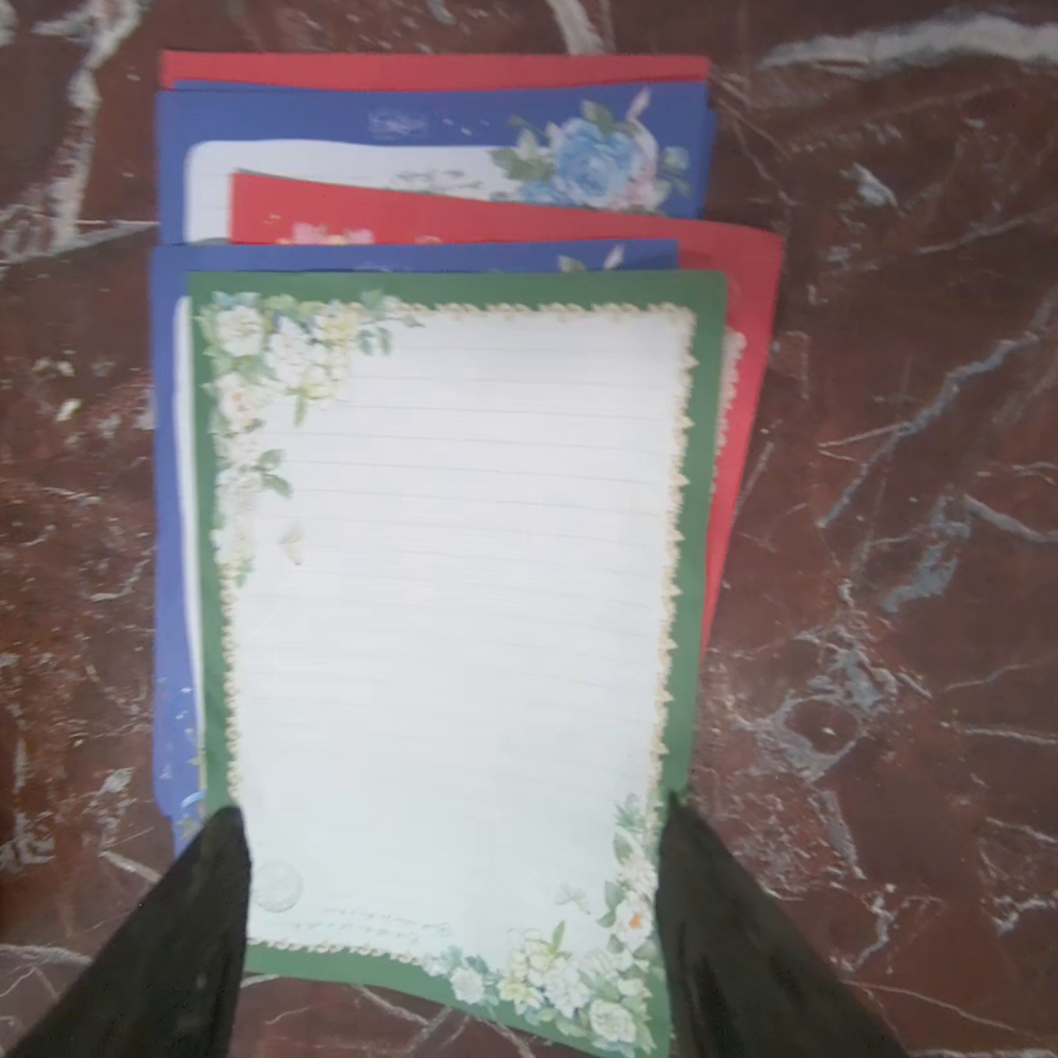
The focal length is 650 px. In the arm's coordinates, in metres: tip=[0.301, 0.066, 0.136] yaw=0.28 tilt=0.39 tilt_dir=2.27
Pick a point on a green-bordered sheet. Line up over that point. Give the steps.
Green-bordered sheet: at (454, 458)
Where the gripper would land: (513, 590)
Gap right in the picture: about -0.020 m
Gap up in the picture: about 0.040 m
Picture right, in the arm's axes = (cos(yaw), sin(yaw)) = (cos(0.28), sin(0.28)) = (0.961, 0.276)
Picture up, in the arm's axes = (-sin(yaw), cos(yaw)) = (-0.276, 0.961)
Move = gap right * picture right + gap up * picture up = -0.020 * (0.961, 0.276) + 0.040 * (-0.276, 0.961) = (-0.030, 0.033) m
Goal = tip + move = (0.301, 0.066) + (-0.030, 0.033) = (0.271, 0.099) m
Distance to move = sqrt((-0.030)^2 + 0.033^2) = 0.045 m
Lined up already (within 0.02 m)? 0.045 >= 0.02, so no
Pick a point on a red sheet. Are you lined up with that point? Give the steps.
Red sheet: at (280, 212)
Where the gripper would land: (513, 590)
Gap right in the picture: about -0.078 m
Gap up in the picture: about 0.114 m
Picture right, in the arm's axes = (cos(yaw), sin(yaw)) = (cos(0.28), sin(0.28)) = (0.961, 0.276)
Picture up, in the arm's axes = (-sin(yaw), cos(yaw)) = (-0.276, 0.961)
Move = gap right * picture right + gap up * picture up = -0.078 * (0.961, 0.276) + 0.114 * (-0.276, 0.961) = (-0.106, 0.088) m
Goal = tip + move = (0.301, 0.066) + (-0.106, 0.088) = (0.195, 0.154) m
Distance to move = sqrt((-0.106)^2 + 0.088^2) = 0.138 m
Lined up (within 0.02 m)? 0.138 >= 0.02, so no
